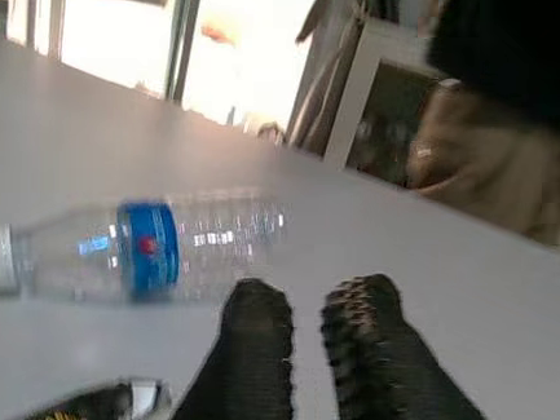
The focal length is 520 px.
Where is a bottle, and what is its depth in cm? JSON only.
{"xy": [176, 248], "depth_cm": 27.2}
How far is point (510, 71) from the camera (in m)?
0.842
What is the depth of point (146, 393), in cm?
18.9
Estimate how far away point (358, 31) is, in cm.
129.3
